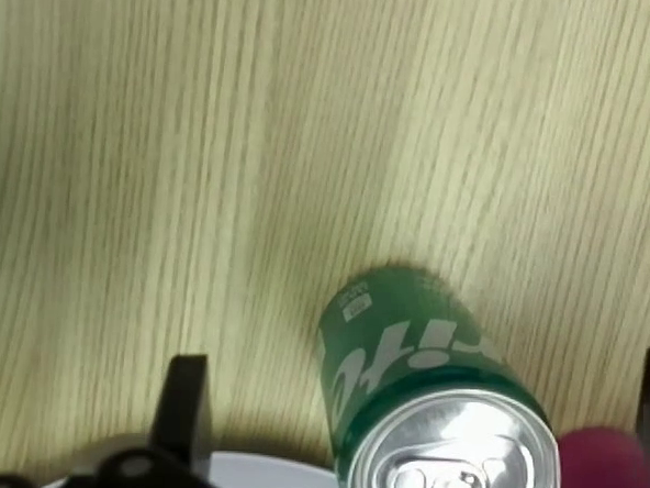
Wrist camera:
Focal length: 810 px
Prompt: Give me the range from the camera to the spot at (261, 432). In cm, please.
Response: 30.7 cm

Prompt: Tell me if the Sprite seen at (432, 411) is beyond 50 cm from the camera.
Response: nope

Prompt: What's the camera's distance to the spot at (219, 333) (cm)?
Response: 29.6 cm

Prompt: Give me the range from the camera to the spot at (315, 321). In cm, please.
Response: 29.8 cm

